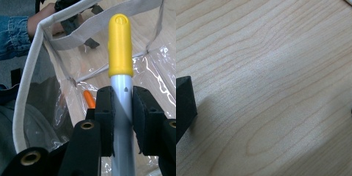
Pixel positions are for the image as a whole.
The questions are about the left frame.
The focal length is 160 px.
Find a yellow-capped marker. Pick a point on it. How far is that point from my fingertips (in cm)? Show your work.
Where the fingertips would meet: pixel (120, 97), depth: about 11.2 cm
Yellow-capped marker: pixel (120, 48), depth: about 12.5 cm
Forward = object depth - fingertip depth = 12.5 - 11.2 = 1.3 cm
Right of the fingertips: about 0.1 cm
Down from the fingertips: about -3.8 cm
Distance = sqrt(forward^2 + right^2 + down^2) = sqrt(1.3^2 + 0.1^2 + (-3.8)^2) = 4.0 cm
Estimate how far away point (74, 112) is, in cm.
34.4
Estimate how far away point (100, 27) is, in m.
0.245
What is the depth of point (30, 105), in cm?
38.4
